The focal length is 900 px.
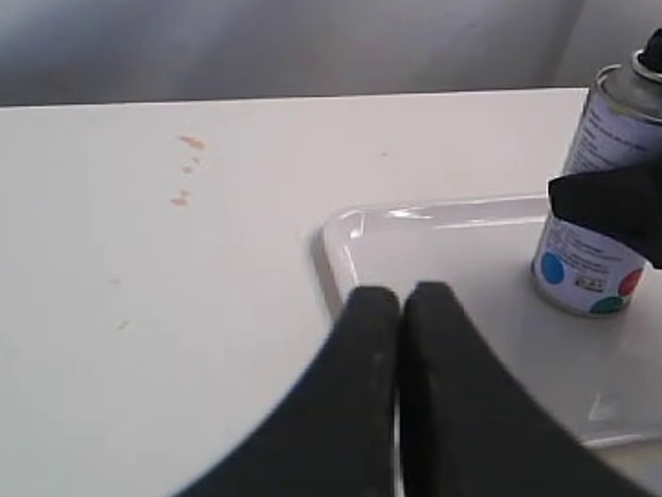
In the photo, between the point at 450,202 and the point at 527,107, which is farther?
the point at 527,107

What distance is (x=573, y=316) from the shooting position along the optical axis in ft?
1.803

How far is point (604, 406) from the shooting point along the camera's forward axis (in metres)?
0.496

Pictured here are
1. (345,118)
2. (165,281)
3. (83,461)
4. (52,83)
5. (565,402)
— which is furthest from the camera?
(52,83)

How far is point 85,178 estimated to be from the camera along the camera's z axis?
2.052 ft

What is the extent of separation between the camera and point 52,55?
0.802 metres

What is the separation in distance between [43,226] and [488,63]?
53.3cm

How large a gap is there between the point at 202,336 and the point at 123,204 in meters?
0.136

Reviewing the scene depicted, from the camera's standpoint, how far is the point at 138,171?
639 mm

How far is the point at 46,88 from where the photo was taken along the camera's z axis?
2.685 ft

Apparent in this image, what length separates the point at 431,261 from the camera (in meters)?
0.585

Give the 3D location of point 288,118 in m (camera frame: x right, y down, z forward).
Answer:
(-0.034, -0.104, 0.719)

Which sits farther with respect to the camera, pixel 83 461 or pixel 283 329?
pixel 283 329

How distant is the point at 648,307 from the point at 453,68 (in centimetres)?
44.1

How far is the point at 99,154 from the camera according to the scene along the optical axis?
0.651 m

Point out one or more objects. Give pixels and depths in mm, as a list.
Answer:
- white raised-rim rectangular tray (362, 239): 597 mm

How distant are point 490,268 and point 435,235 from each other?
0.151ft

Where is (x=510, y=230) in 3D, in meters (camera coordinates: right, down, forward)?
(0.124, -0.012, 0.620)
